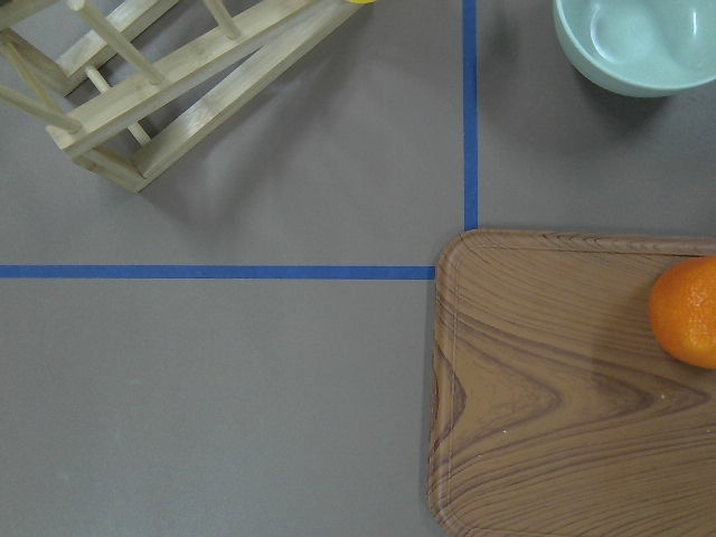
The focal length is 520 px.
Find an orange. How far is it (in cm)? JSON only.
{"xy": [684, 313], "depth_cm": 31.3}
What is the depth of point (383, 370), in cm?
37.2
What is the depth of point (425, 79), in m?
0.387
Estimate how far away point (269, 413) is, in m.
0.376
